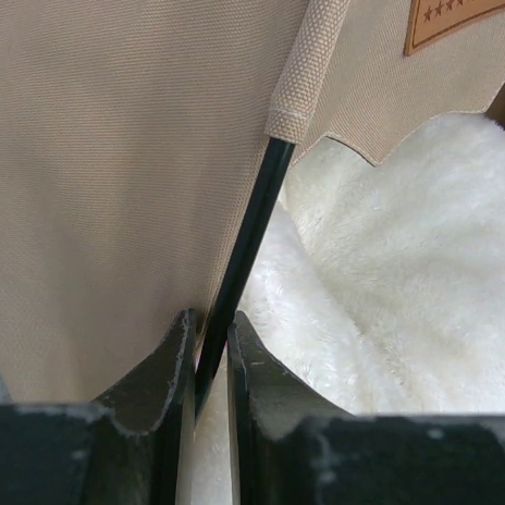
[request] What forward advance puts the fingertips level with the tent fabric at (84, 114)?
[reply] approximately 52 mm
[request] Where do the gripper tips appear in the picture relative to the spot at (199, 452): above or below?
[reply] above
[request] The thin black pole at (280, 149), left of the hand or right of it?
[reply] right
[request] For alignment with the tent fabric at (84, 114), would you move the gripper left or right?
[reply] left
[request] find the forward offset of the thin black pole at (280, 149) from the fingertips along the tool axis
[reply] approximately 8 mm
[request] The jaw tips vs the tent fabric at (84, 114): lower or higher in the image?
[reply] lower
